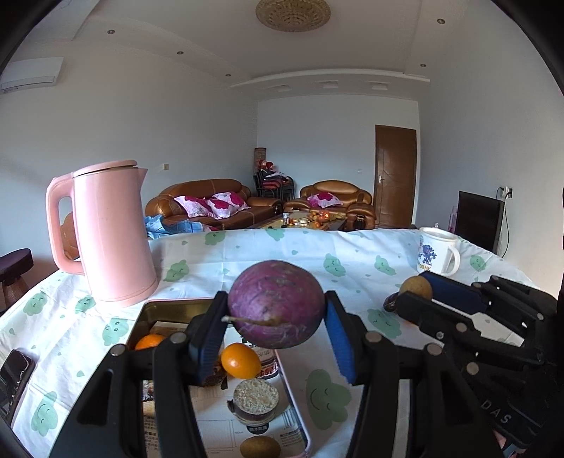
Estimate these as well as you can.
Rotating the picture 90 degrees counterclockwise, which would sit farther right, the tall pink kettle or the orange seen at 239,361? the orange
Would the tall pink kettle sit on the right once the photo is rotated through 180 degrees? yes
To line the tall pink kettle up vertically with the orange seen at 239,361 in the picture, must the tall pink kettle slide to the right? yes
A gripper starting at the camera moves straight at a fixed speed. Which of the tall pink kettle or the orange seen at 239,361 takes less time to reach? the orange
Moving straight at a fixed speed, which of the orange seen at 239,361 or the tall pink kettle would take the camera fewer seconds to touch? the orange
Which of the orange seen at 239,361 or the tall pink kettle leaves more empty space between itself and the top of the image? the orange
